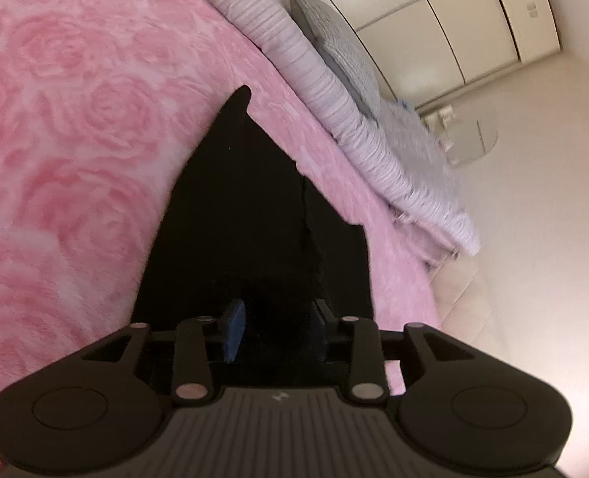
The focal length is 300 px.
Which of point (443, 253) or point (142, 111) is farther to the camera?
point (443, 253)

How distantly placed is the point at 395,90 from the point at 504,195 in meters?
1.20

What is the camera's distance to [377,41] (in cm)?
174.4

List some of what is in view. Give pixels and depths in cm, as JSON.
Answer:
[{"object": "bed", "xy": [64, 137], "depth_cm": 16.3}, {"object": "black garment", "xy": [245, 217], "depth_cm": 30.3}]

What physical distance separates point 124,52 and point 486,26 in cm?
251.8

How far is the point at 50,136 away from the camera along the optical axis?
152 millimetres

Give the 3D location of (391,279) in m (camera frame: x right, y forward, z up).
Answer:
(0.262, 0.774, -0.110)

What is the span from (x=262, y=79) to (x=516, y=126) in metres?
1.96

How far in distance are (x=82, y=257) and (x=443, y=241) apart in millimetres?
1256

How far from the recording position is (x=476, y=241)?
113.8 centimetres

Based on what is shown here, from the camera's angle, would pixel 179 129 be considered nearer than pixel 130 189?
No

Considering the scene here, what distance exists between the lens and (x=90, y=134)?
7.33 inches

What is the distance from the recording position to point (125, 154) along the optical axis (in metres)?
0.21

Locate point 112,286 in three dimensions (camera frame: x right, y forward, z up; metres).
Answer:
(-0.116, 0.165, -0.031)

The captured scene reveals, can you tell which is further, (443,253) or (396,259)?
(443,253)

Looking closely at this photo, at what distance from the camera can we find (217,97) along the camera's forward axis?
1.261ft

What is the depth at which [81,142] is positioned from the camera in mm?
177

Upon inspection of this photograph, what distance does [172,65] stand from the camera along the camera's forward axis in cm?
31.8
